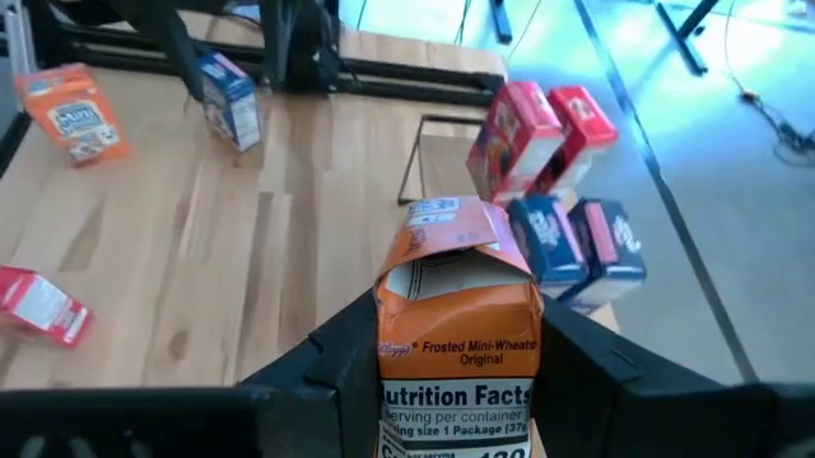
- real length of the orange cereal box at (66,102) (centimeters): 12.1
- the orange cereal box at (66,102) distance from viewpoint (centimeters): 48.4
